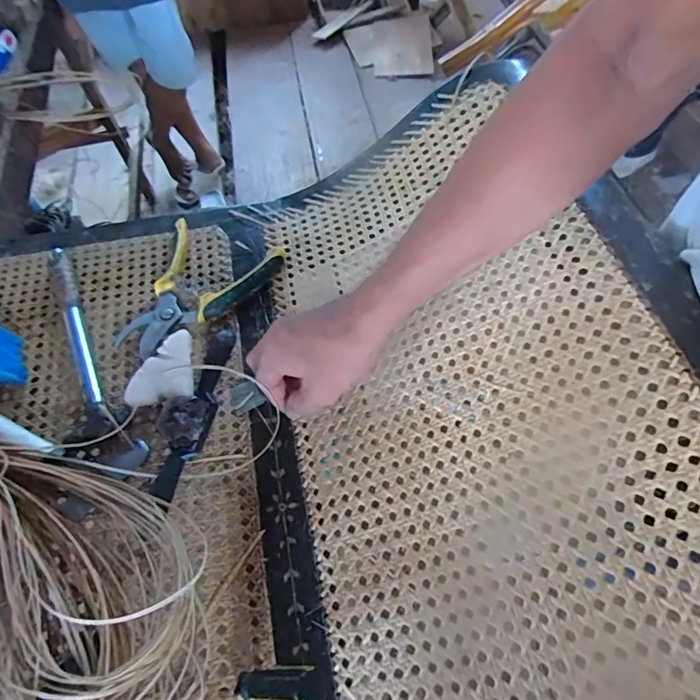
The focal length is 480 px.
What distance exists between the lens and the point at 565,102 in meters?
0.291

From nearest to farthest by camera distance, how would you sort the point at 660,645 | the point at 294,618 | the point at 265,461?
the point at 660,645 < the point at 294,618 < the point at 265,461

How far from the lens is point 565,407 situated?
0.345 meters

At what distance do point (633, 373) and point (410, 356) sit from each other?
0.171 metres

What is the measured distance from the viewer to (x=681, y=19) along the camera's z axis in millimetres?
244

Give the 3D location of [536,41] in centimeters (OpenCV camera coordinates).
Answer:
(62.3, -102.9, 159.5)

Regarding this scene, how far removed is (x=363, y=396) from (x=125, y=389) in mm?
235

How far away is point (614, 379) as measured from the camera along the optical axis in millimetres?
336

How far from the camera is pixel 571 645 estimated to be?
0.297m

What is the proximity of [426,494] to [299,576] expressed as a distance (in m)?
0.124

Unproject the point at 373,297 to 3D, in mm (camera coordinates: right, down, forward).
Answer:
(18, -38, 350)

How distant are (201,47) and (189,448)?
83.49 inches

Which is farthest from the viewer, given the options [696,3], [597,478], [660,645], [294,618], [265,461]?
[265,461]

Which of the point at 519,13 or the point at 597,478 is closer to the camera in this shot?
the point at 597,478

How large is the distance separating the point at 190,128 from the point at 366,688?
1636 mm

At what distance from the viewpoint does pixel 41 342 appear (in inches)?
19.46

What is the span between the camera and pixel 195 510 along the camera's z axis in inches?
16.21

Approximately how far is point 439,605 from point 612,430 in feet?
0.564

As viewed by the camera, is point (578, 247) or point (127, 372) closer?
point (578, 247)

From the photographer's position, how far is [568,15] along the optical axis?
1.195 m

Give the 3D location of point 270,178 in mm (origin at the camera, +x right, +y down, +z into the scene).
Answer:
(-275, -595, 1662)

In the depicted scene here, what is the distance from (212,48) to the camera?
79.57 inches

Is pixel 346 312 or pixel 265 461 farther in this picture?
pixel 265 461
